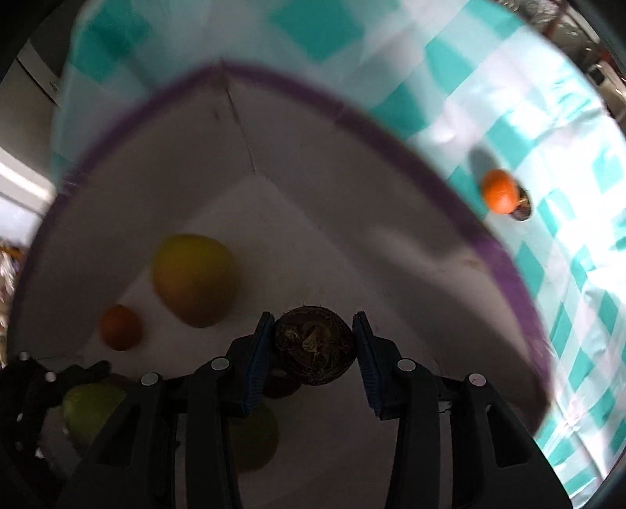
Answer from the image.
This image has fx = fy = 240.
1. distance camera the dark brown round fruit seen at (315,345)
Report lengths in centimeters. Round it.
10
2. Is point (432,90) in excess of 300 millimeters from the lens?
no
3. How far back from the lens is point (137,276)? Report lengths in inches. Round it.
6
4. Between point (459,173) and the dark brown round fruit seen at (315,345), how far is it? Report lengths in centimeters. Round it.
22
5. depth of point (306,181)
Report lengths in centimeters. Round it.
14
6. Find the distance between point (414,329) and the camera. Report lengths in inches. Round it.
6
